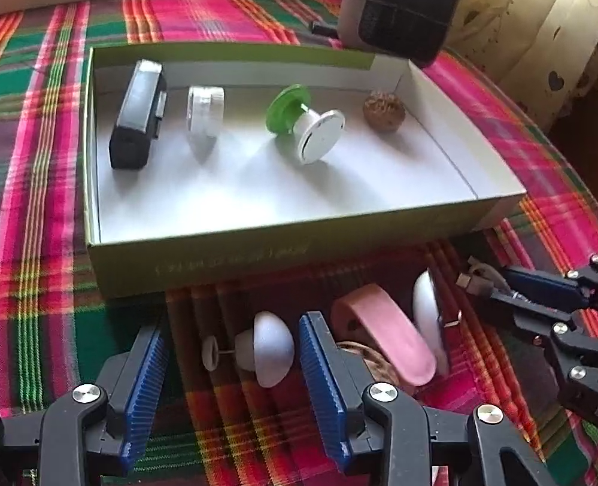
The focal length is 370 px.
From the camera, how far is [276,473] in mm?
111

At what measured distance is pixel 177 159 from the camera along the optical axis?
0.177 meters

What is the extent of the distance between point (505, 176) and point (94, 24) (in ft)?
1.167

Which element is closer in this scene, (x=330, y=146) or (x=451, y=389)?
(x=451, y=389)

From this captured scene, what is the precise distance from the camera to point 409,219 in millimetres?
159

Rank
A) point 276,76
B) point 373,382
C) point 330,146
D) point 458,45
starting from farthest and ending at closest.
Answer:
point 458,45
point 276,76
point 330,146
point 373,382

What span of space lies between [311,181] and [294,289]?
0.067 meters

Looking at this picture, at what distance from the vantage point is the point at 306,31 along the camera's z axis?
1.127 ft

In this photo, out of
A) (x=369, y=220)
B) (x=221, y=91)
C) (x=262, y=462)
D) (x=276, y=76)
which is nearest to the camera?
(x=262, y=462)

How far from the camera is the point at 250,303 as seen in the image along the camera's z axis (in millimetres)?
146

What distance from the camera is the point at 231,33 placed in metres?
0.293

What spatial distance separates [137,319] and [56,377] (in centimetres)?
3.9

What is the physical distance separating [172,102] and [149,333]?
158 mm

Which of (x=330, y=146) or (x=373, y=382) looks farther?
(x=330, y=146)

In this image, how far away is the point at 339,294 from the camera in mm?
162

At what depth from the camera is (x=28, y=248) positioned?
0.413ft

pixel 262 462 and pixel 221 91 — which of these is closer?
pixel 262 462

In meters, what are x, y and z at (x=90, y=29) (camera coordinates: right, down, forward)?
(-0.174, -0.188, 0.245)

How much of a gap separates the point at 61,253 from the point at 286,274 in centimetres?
9.7

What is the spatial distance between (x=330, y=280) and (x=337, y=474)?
83 millimetres

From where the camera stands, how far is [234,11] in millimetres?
333

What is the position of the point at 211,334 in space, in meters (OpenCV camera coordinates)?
(-0.032, 0.035, 0.133)

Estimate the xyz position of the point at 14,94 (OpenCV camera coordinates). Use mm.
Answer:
(-183, -98, 174)
